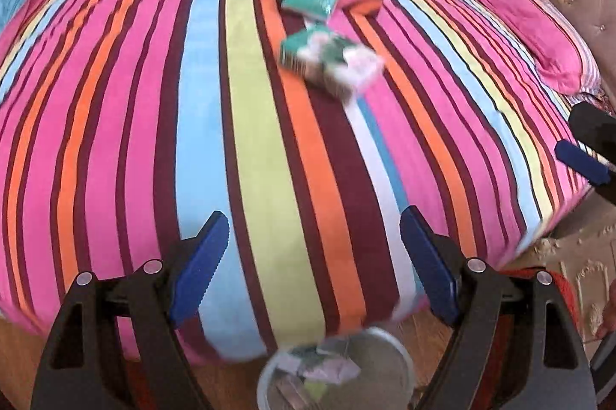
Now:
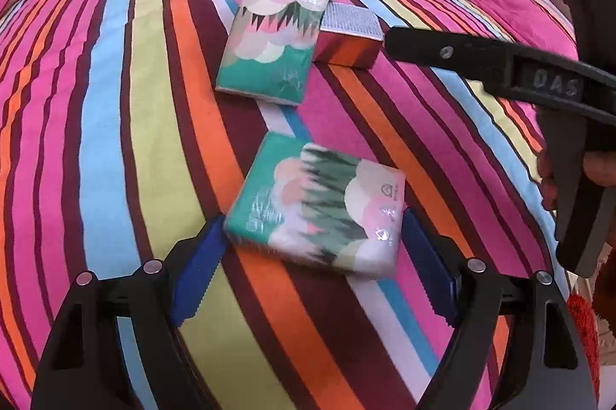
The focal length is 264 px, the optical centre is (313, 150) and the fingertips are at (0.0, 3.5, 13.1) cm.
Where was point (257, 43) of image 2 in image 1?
out of view
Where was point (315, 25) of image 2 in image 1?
out of view
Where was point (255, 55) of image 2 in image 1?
out of view
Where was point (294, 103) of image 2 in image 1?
[324, 20]
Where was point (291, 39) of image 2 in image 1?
out of view
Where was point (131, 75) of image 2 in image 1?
out of view
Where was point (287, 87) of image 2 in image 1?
[321, 8]
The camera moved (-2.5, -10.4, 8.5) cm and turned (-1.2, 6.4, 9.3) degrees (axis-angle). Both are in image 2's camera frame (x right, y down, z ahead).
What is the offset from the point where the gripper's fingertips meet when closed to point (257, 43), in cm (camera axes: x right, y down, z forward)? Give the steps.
In image 1: out of view, so can't triangulate
Depth by eye ≈ 13.1 cm
Right of the camera ≈ -3.0 cm
Down from the camera ≈ -5.7 cm
From the fingertips = (right, down, depth) − fingertips = (-3.0, -5.7, 13.1) − (0.0, 3.5, 13.1) = (-3.0, -9.2, 0.0) cm
Is that point where the fingertips would close? no
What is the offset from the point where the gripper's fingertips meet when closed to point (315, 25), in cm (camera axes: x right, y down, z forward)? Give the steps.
In image 1: out of view, so can't triangulate
Depth by eye ≈ 13.5 cm
Right of the camera ≈ 0.1 cm
Down from the camera ≈ -6.9 cm
From the fingertips = (right, down, depth) − fingertips = (0.1, -6.9, 13.5) − (0.0, 3.5, 13.1) = (0.1, -10.4, 0.4) cm
Is that point where the fingertips would close? no
